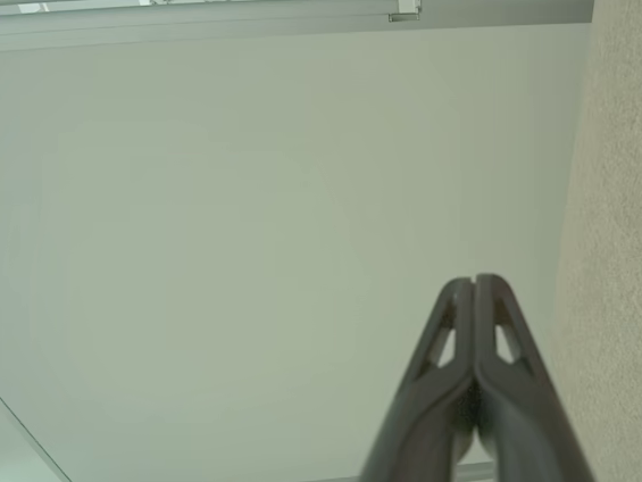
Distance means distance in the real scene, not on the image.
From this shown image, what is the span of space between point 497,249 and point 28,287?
28.42 inches

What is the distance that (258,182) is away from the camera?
2.695ft

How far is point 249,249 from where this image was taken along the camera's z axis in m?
0.894

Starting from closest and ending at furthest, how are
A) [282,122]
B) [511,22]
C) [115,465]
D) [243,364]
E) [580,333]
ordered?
[580,333] < [511,22] < [282,122] < [243,364] < [115,465]

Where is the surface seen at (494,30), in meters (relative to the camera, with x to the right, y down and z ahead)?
(0.207, -0.254, 0.652)

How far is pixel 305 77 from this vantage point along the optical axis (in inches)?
28.38

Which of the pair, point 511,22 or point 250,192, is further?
point 250,192

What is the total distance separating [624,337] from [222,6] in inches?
22.82

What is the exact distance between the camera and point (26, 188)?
85.9cm

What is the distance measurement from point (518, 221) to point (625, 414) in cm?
54.5

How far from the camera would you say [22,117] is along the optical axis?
0.795 metres

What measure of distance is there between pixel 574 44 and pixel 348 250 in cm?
43.8

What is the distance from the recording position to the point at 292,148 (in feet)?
2.570

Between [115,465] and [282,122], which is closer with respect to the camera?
[282,122]

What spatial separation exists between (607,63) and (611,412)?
218 mm

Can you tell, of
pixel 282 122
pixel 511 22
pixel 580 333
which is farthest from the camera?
pixel 282 122

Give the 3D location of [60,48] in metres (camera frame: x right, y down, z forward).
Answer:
(-0.295, -0.223, 0.736)

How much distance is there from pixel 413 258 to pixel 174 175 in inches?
14.11

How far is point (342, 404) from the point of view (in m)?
1.105

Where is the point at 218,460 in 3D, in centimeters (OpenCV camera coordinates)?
(-20.5, 46.0, 123.7)

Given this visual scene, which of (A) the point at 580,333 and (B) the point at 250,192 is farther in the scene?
(B) the point at 250,192

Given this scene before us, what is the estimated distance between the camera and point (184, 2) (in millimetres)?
691

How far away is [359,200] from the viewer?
82.2 cm
